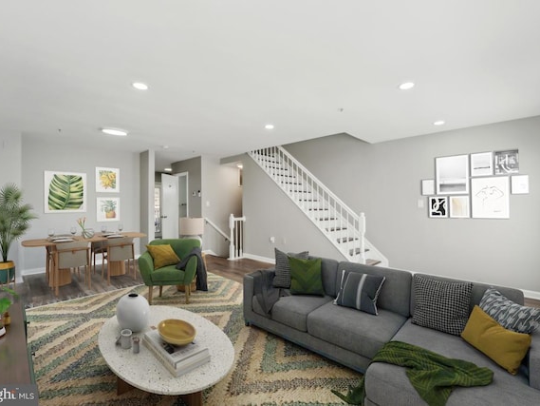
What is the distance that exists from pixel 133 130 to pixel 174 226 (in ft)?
11.7

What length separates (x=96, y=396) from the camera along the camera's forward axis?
77.6 inches

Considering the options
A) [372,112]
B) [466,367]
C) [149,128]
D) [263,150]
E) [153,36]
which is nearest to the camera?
[466,367]

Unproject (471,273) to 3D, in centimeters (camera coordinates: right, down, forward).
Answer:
(310, 108, 432)

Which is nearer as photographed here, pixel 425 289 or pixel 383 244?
pixel 425 289

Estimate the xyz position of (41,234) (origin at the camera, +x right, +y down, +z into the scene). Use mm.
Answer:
(-4324, 595, 5490)

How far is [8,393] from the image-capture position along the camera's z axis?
4.30ft

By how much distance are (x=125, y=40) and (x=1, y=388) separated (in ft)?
7.10

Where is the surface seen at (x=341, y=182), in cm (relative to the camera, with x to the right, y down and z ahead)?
(148, -43, 587)

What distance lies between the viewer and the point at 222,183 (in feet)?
24.6

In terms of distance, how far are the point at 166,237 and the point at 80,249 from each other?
3214 mm

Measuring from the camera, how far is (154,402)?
1910 mm

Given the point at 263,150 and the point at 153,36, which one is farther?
the point at 263,150

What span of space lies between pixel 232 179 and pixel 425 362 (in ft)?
21.8

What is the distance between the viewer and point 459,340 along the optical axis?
1.91 m

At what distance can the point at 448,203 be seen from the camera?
4.50 m

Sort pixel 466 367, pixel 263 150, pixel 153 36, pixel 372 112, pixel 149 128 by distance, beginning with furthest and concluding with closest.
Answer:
pixel 263 150 → pixel 149 128 → pixel 372 112 → pixel 153 36 → pixel 466 367

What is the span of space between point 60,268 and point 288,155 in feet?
14.7

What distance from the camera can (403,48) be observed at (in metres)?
2.16

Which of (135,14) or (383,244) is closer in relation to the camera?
(135,14)

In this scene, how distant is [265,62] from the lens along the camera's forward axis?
7.88ft

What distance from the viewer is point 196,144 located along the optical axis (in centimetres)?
562

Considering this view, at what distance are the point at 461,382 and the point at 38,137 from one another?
653 cm
